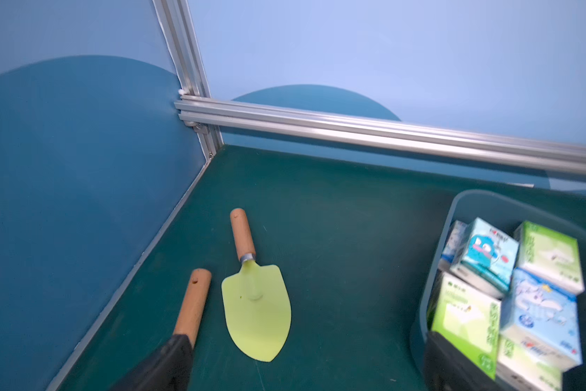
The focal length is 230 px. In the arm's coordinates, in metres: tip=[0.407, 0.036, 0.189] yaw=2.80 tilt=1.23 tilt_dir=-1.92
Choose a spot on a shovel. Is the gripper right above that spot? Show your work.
Shovel: pixel (257, 304)
Where the gripper would land: (303, 390)
Offset right in the image ≈ -0.053 m
Offset up in the image ≈ 0.070 m
Image right, in the arm's axes = (cos(yaw), sin(yaw)) = (cos(2.80), sin(2.80)) = (-0.942, 0.335)
Image up, in the arm's axes = (-sin(yaw), cos(yaw)) = (-0.335, -0.942)
Move = offset right × image right + offset up × image up = -0.053 × (-0.942, 0.335) + 0.070 × (-0.335, -0.942) = (0.026, -0.084) m
Target = tip + move = (0.407, 0.036) + (0.026, -0.084) = (0.433, -0.048) m
Distance to move = √(0.026² + (-0.084)²) = 0.088 m
Lined up (within 0.02 m)? 0.088 ≥ 0.02, so no
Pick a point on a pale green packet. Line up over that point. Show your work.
Pale green packet: pixel (549, 257)
Where the gripper would land: (303, 390)
Offset right in the image ≈ 0.258 m
Offset up in the image ≈ 0.098 m
Image right, in the arm's axes = (cos(yaw), sin(yaw)) = (cos(2.80), sin(2.80)) = (-0.942, 0.335)
Image up, in the arm's axes = (-sin(yaw), cos(yaw)) = (-0.335, -0.942)
Move = offset right × image right + offset up × image up = 0.258 × (-0.942, 0.335) + 0.098 × (-0.335, -0.942) = (-0.276, -0.006) m
Target = tip + move = (0.407, 0.036) + (-0.276, -0.006) = (0.131, 0.030) m
Distance to move = √((-0.276)² + (-0.006)²) = 0.276 m
Lined up already (within 0.02 m)? 0.276 ≥ 0.02, so no
